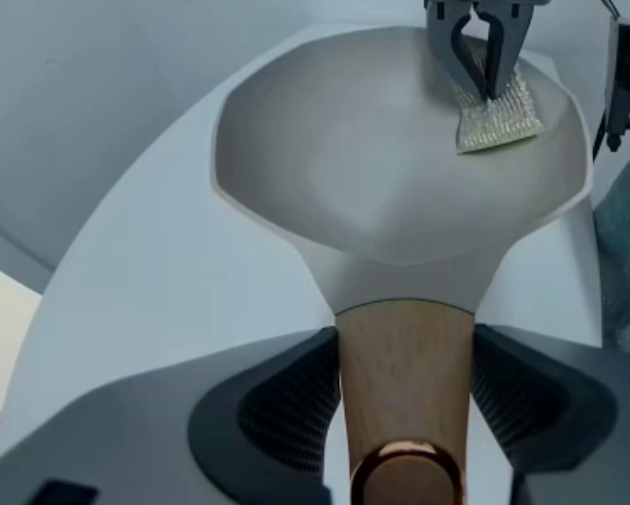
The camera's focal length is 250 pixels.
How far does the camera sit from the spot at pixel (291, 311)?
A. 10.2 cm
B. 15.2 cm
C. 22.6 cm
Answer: C. 22.6 cm
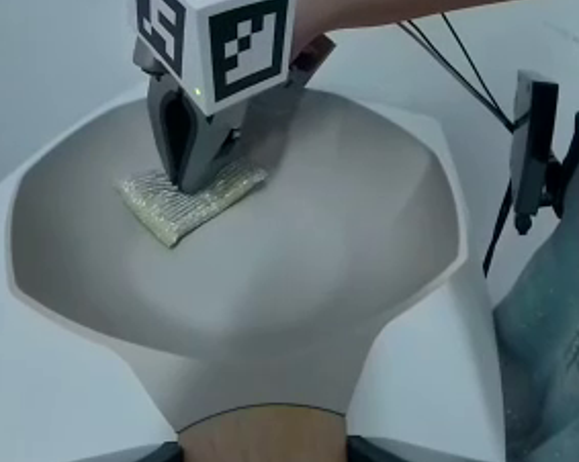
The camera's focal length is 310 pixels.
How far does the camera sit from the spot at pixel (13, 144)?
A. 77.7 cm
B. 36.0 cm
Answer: A. 77.7 cm
